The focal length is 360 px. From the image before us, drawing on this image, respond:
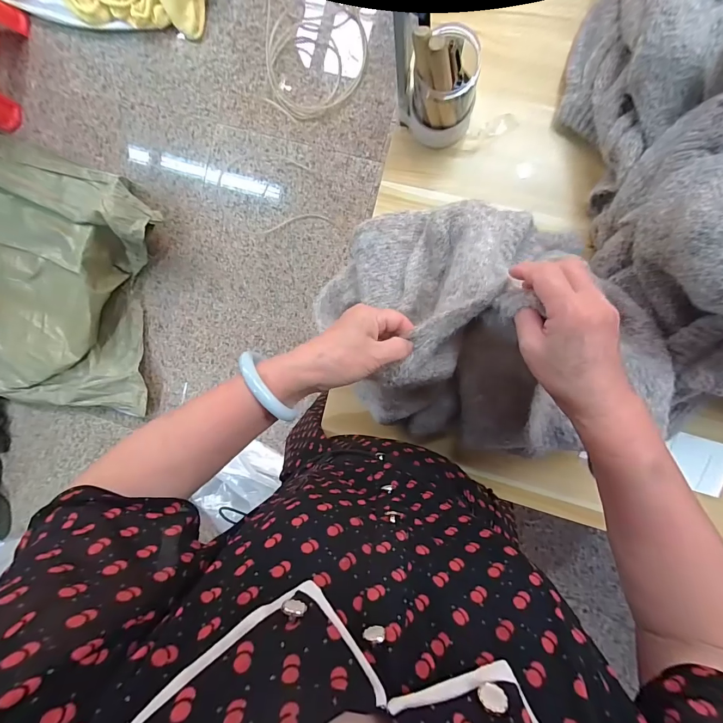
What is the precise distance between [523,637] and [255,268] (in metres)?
1.305

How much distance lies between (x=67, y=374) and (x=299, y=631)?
1690 millimetres

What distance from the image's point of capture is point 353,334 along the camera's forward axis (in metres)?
0.287

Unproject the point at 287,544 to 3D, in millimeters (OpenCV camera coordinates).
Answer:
(-45, 113, 221)

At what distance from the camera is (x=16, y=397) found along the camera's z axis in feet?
4.754

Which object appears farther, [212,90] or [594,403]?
[212,90]

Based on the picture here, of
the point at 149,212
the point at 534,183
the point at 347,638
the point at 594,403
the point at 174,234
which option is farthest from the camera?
the point at 174,234

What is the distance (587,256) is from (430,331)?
31.9cm

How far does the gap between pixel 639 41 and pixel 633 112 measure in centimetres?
6.5

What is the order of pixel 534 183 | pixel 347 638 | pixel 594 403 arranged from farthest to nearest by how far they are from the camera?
pixel 534 183 > pixel 594 403 > pixel 347 638

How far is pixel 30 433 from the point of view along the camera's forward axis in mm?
1530

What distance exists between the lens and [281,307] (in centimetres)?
131.2

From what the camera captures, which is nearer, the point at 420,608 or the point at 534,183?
the point at 420,608

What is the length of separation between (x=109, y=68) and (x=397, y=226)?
1.527 m

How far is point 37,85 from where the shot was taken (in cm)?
133.9

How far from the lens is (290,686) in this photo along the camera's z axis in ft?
0.478

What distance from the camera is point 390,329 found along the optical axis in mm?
319

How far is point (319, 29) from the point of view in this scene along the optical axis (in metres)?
1.141

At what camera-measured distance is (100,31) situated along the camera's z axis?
1.263m

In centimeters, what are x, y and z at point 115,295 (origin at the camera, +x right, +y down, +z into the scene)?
(-92.2, -24.7, 134.6)

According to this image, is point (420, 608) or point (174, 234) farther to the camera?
point (174, 234)

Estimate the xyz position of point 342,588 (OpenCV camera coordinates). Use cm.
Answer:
(-1.0, 12.7, 20.1)

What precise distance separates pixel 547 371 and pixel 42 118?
6.421 ft
